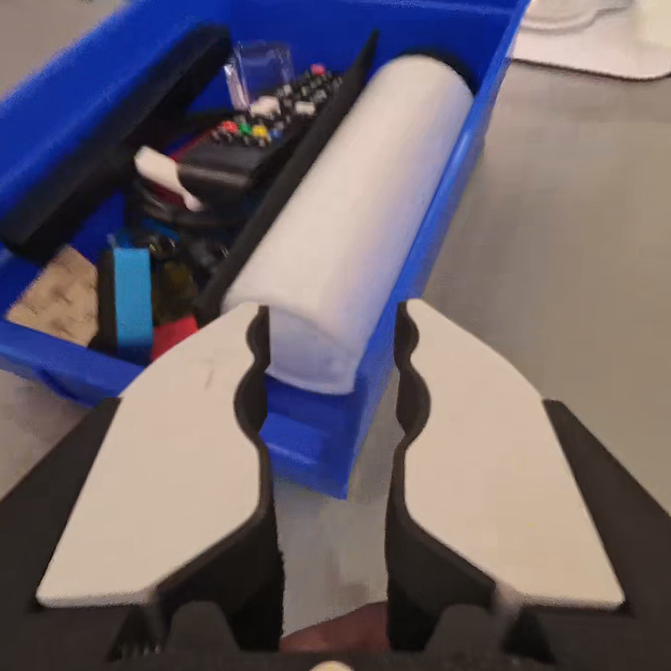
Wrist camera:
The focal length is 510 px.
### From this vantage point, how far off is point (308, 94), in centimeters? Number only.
30.9

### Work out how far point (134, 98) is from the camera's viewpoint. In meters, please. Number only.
0.287

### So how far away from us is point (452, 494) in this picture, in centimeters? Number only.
7.4

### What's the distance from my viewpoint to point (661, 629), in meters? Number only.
0.058

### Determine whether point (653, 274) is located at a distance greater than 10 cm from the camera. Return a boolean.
true

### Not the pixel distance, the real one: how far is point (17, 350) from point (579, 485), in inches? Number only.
8.4

